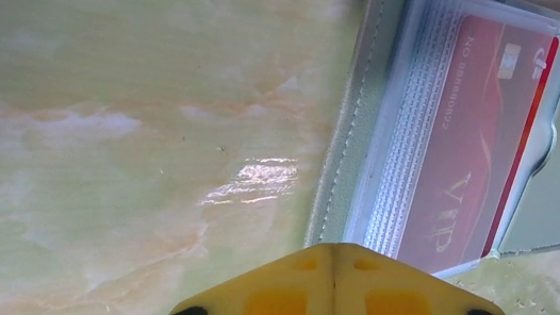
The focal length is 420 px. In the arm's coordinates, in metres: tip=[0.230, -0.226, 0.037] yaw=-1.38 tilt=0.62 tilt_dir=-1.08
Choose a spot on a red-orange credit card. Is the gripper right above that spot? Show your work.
Red-orange credit card: at (481, 135)
Going straight down, the gripper lands at: (282, 190)
Error right in the picture ≈ 0.064 m
Error up in the picture ≈ 0.008 m
Picture right, in the arm's axes = (cos(yaw), sin(yaw)) = (cos(-1.38), sin(-1.38)) = (0.190, -0.982)
Picture up, in the arm's axes = (-sin(yaw), cos(yaw)) = (0.982, 0.190)
Move = error right × picture right + error up × picture up = 0.064 × (0.190, -0.982) + 0.008 × (0.982, 0.190) = (0.020, -0.061) m
Target = tip + move = (0.230, -0.226) + (0.020, -0.061) = (0.250, -0.287) m
Distance to move = √(0.020² + (-0.061)²) = 0.064 m
Lined up (within 0.02 m)? 0.064 ≥ 0.02, so no
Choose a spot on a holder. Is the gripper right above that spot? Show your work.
Holder: at (362, 99)
Going straight down, the gripper lands at: (282, 190)
Error right in the picture ≈ 0.021 m
Error up in the picture ≈ 0.025 m
Picture right, in the arm's axes = (cos(yaw), sin(yaw)) = (cos(-1.38), sin(-1.38)) = (0.190, -0.982)
Picture up, in the arm's axes = (-sin(yaw), cos(yaw)) = (0.982, 0.190)
Move = error right × picture right + error up × picture up = 0.021 × (0.190, -0.982) + 0.025 × (0.982, 0.190) = (0.029, -0.016) m
Target = tip + move = (0.230, -0.226) + (0.029, -0.016) = (0.259, -0.242) m
Distance to move = √(0.029² + (-0.016)²) = 0.033 m
Lined up (within 0.02 m)? 0.033 ≥ 0.02, so no
